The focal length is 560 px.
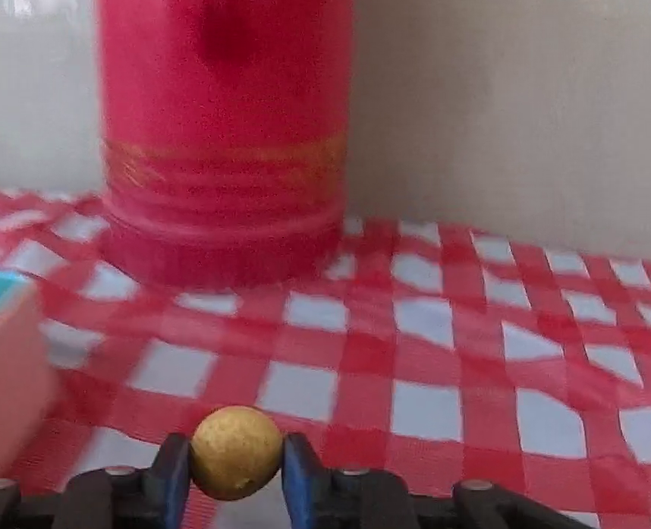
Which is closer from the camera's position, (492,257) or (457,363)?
(457,363)

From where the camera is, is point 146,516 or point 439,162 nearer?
point 146,516

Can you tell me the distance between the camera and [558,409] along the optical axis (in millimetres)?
233

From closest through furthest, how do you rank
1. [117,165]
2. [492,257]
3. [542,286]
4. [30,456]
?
1. [30,456]
2. [117,165]
3. [542,286]
4. [492,257]

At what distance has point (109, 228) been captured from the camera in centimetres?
31.3

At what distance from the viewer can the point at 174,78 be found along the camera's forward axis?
0.25m

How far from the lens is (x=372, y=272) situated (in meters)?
0.33

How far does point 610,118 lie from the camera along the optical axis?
375mm

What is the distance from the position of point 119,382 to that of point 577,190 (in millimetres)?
350

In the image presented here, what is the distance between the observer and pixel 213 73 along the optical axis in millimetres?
248

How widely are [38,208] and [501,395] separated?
1.102 ft

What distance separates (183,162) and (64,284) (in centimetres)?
9.9

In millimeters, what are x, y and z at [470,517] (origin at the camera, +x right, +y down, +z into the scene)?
(24, 39, 80)

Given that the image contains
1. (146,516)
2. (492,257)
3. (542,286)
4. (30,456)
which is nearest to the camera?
(146,516)

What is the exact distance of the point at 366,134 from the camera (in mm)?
405

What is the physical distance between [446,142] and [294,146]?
161 mm

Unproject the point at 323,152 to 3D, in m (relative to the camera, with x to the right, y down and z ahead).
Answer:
(0.000, -0.059, 0.299)

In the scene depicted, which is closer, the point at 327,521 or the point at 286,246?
the point at 327,521

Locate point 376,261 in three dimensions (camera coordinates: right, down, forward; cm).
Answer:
(3.1, -0.2, 33.9)

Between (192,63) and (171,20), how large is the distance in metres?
0.02

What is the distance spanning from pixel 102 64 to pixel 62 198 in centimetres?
15.5

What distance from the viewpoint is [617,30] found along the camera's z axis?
34.8 cm

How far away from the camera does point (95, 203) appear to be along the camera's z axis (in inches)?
15.34
